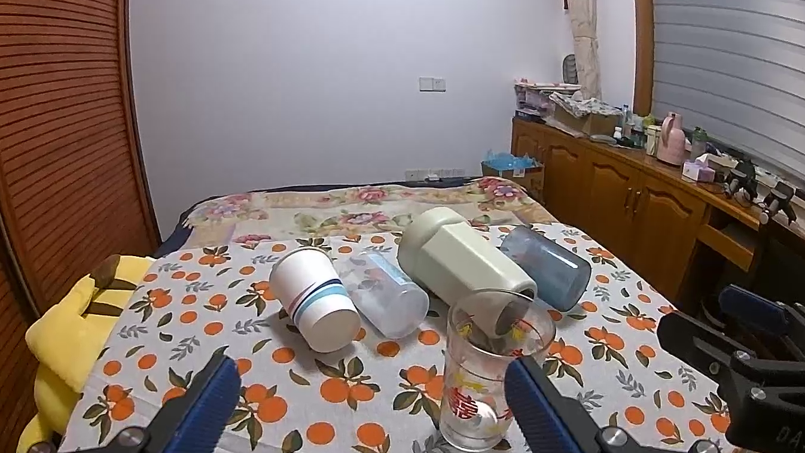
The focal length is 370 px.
### To carry something from the white paper cup over to the yellow plush toy, which direction in the camera image does the arm travel, right or left?
Left.

### Of right or left, which half of the picture contains the yellow plush toy?
Left.

### Looking at this photo directly, which side of the picture is the blue tumbler on, left or right?
Right.

### Looking through the camera, which side of the white paper cup does the blue tumbler sit on, left or right?
Right.

### Hit the wooden sideboard at (640, 197) sideways toward the farthest side edge of the frame. Which way is that, left or right?
Left.

